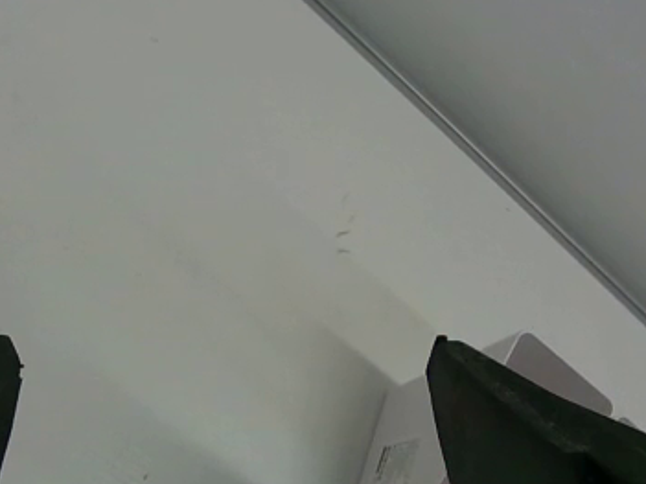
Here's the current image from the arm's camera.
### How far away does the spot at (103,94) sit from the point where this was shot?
approx. 0.526m

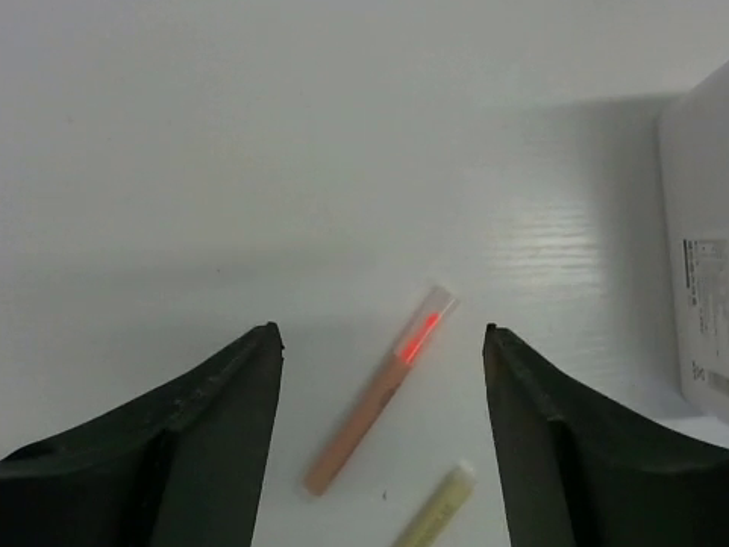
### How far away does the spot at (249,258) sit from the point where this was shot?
approx. 0.289m

